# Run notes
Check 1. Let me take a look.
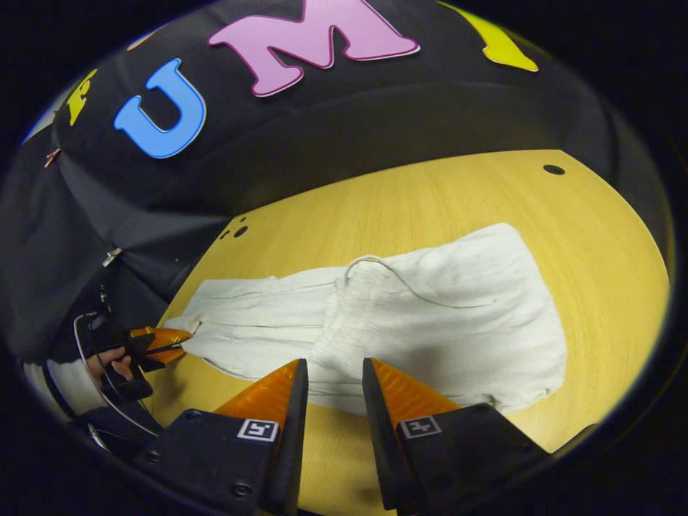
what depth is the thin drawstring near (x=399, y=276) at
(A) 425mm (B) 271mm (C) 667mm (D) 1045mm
(B) 271mm
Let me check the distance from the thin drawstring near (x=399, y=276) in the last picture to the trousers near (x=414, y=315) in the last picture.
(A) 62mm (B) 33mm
(A) 62mm
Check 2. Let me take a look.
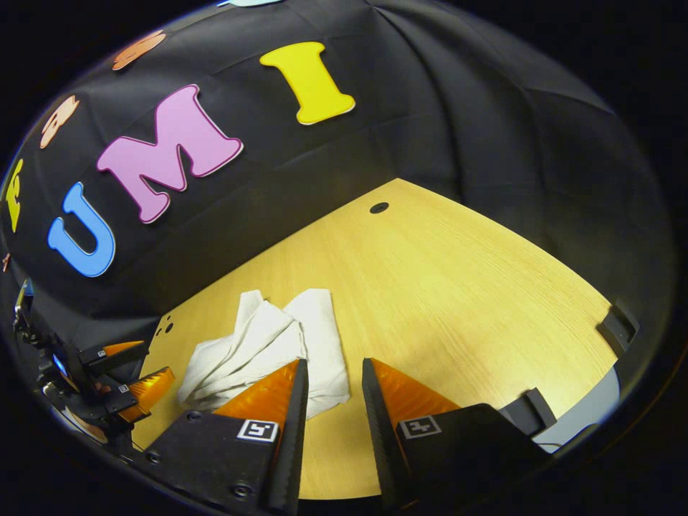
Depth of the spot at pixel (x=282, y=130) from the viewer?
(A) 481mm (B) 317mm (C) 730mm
(A) 481mm
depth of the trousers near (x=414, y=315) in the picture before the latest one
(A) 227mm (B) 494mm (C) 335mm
(A) 227mm
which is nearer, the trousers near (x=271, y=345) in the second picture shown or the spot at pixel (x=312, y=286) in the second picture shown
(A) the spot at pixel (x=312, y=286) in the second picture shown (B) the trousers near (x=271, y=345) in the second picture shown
(B) the trousers near (x=271, y=345) in the second picture shown
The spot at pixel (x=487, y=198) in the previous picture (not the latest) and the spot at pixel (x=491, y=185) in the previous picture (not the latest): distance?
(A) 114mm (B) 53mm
(B) 53mm
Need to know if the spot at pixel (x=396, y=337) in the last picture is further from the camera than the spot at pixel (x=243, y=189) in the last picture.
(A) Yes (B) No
(B) No
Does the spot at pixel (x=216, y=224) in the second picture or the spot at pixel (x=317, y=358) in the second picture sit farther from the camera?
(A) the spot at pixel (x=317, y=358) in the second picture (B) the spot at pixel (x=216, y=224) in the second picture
(B) the spot at pixel (x=216, y=224) in the second picture
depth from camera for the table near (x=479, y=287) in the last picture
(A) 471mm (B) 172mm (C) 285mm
(C) 285mm
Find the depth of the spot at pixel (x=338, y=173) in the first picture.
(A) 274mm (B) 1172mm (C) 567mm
(C) 567mm
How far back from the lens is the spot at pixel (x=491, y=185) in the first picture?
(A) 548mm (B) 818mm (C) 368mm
(C) 368mm
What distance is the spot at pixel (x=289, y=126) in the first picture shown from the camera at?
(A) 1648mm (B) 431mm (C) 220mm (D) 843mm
(B) 431mm
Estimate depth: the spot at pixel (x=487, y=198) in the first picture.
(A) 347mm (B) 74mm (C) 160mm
(A) 347mm
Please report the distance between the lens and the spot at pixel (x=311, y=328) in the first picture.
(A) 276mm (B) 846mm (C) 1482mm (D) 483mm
(A) 276mm
